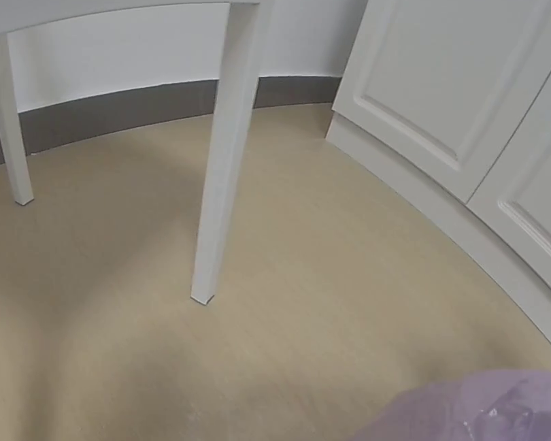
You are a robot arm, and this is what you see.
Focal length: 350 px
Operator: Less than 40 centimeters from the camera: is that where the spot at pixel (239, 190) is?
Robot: No
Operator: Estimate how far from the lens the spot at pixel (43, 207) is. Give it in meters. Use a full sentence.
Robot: The spot at pixel (43, 207) has a depth from the camera of 0.526 meters.
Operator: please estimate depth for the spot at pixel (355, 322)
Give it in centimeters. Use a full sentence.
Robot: Measured from the camera, the spot at pixel (355, 322) is 50.8 centimeters away.
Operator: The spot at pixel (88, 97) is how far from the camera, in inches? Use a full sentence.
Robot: The spot at pixel (88, 97) sits 26.6 inches from the camera.
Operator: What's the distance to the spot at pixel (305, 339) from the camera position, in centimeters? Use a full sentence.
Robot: The distance from the camera to the spot at pixel (305, 339) is 45.7 centimeters.
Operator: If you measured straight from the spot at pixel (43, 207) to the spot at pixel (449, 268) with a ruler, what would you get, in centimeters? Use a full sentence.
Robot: A string stretched from the spot at pixel (43, 207) to the spot at pixel (449, 268) would measure 76.3 centimeters.
